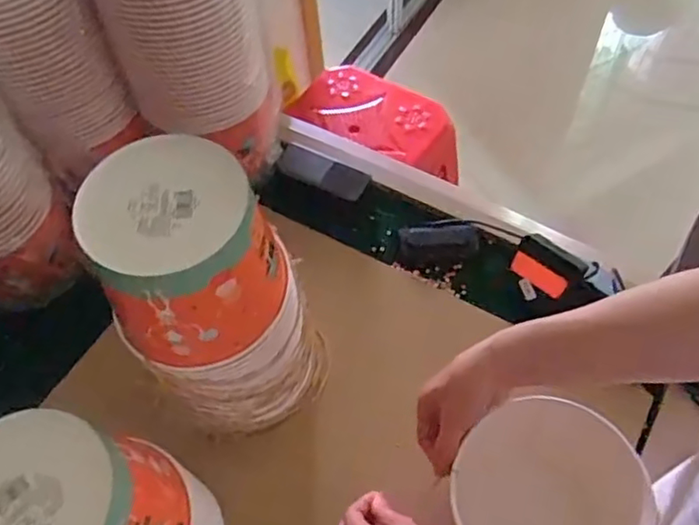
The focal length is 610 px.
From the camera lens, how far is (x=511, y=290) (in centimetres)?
75.7

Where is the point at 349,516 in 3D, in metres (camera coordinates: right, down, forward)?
(0.000, 0.223, 0.536)

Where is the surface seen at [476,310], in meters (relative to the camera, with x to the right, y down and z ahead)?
(0.155, 0.058, 0.742)

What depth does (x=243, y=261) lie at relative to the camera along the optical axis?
0.468 metres

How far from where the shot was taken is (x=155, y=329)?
0.477 m

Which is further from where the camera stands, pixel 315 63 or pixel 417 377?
pixel 315 63

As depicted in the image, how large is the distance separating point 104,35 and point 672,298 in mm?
609

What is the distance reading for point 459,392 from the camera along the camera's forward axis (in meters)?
0.527

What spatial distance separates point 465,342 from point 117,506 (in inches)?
16.76

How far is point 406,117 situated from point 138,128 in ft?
1.786

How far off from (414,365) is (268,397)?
178 mm

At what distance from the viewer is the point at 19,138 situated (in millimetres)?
632

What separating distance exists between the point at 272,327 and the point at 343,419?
7.48 inches

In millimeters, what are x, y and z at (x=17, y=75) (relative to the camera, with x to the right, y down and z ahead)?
(-342, -192, 629)

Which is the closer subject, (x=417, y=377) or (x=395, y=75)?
(x=417, y=377)

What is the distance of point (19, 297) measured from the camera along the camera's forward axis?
2.462ft

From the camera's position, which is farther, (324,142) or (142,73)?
(324,142)

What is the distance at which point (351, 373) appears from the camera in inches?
27.56

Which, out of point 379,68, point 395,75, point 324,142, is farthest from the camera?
point 395,75

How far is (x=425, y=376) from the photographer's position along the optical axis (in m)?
0.707

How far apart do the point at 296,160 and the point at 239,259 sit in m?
0.380

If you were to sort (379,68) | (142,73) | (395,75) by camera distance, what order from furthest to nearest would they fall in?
1. (395,75)
2. (379,68)
3. (142,73)

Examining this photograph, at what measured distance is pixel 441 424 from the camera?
531 mm
